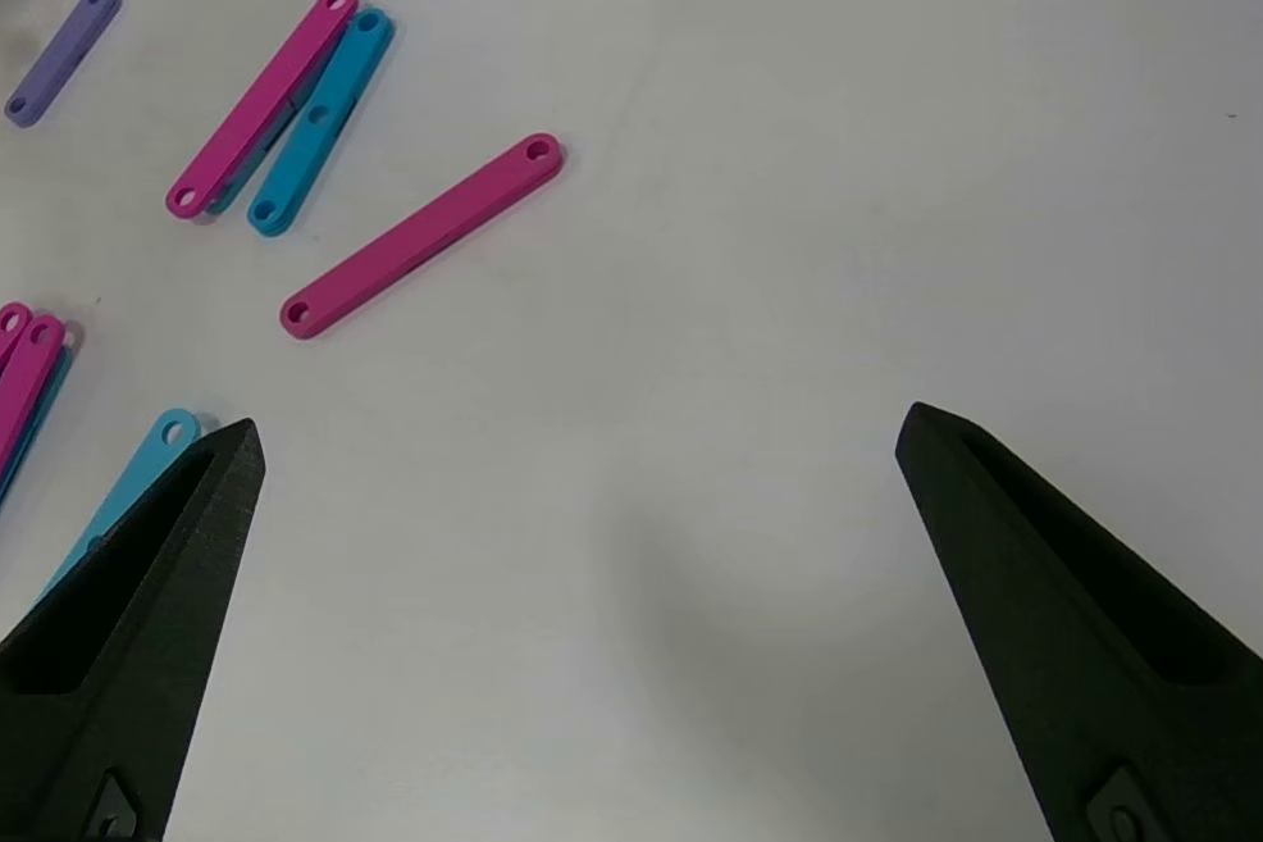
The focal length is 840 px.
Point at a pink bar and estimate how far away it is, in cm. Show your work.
Pixel: (519, 171)
Endpoints: (284, 328), (559, 144)
Size in the image = √((559 − 284)² + (328 − 144)²) = 331 px
True size ≈ 12.8 cm
Distance = focal length × true size ÷ size in the image = 840 × 12.8 ÷ 331 = 32.5 cm
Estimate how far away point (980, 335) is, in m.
0.263
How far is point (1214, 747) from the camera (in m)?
0.069
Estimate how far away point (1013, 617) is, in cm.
9.4
